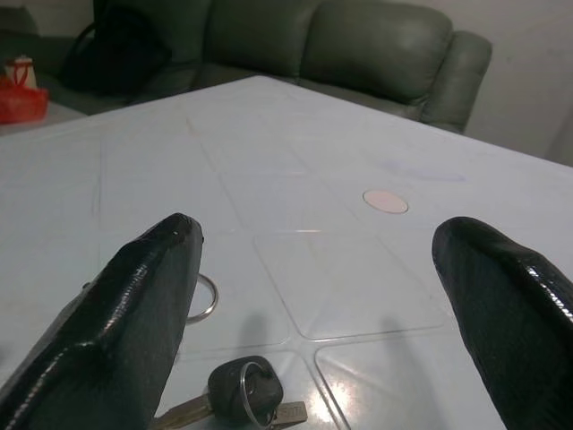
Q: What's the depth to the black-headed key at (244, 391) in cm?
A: Roughly 16.9 centimeters.
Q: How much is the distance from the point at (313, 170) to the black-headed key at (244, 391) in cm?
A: Roughly 29.8 centimeters.
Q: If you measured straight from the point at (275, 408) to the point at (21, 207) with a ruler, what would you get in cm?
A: Roughly 25.3 centimeters.
